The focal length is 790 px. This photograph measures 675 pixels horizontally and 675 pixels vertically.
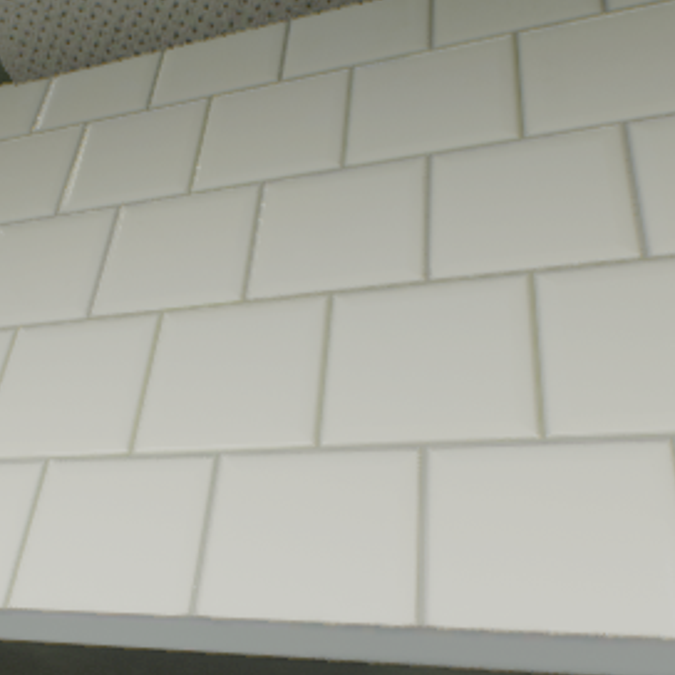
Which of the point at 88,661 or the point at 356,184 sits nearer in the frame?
the point at 88,661

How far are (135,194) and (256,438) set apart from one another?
1.88ft

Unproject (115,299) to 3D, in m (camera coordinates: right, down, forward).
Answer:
(-0.35, -0.06, 1.21)

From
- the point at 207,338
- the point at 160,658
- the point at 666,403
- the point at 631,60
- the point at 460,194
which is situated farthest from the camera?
the point at 631,60

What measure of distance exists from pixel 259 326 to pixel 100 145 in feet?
1.94

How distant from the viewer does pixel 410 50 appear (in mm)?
1440

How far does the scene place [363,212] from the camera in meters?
1.22

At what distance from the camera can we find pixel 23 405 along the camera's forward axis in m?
1.10

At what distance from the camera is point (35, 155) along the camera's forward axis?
1502mm

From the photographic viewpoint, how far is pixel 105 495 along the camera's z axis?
976 millimetres

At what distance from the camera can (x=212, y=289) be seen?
1179mm

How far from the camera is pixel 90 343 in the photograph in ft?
3.79

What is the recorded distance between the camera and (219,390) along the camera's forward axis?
3.46 ft

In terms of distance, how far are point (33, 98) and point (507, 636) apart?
55.2 inches

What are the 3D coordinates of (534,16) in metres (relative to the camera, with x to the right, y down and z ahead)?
(0.28, -0.48, 1.42)

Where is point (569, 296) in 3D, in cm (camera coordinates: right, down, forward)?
(27, -4, 105)

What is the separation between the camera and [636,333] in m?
1.00

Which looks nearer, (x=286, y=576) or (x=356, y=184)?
(x=286, y=576)

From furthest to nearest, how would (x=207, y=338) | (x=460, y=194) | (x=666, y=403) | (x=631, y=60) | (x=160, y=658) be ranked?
(x=631, y=60) → (x=460, y=194) → (x=207, y=338) → (x=666, y=403) → (x=160, y=658)

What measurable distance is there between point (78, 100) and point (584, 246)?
3.33ft

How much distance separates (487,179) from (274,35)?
23.1 inches

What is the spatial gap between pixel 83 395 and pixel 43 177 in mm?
551

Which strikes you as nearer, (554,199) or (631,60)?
(554,199)
